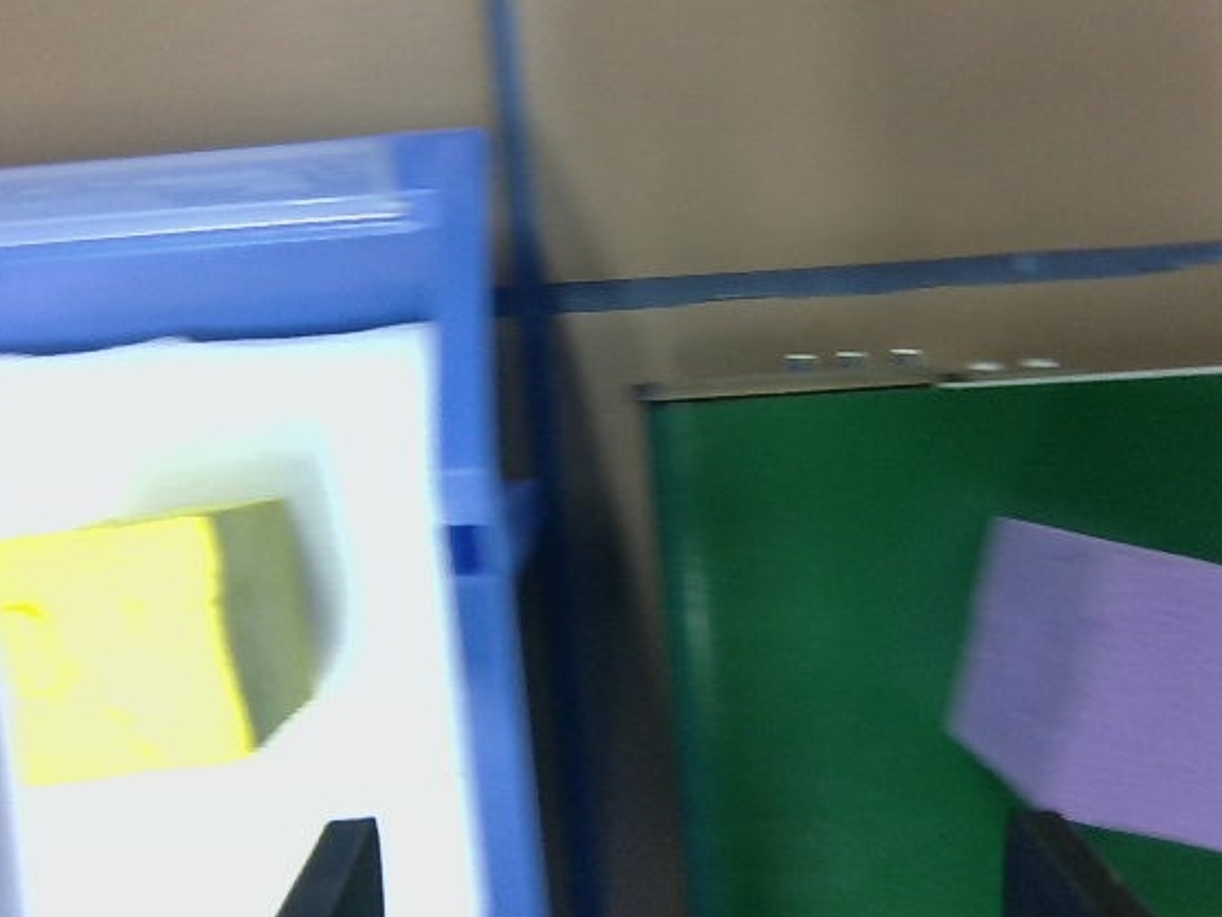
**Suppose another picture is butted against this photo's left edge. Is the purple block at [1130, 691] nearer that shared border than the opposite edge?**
No

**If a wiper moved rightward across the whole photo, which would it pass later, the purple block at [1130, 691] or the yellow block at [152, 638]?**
The purple block

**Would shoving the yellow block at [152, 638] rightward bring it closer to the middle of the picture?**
Yes

